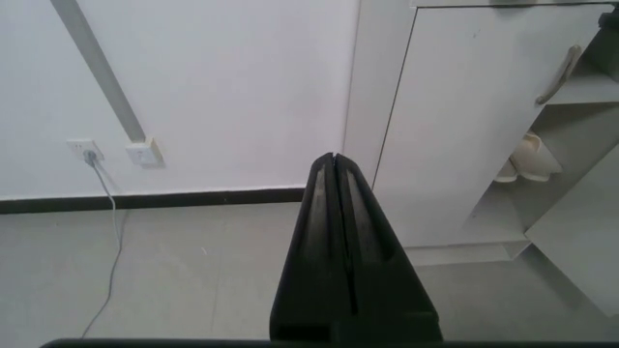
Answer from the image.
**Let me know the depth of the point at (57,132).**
87.8 cm.

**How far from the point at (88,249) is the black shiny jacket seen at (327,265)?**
No black shiny jacket in this image.

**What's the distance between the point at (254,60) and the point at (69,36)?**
40.9 cm.

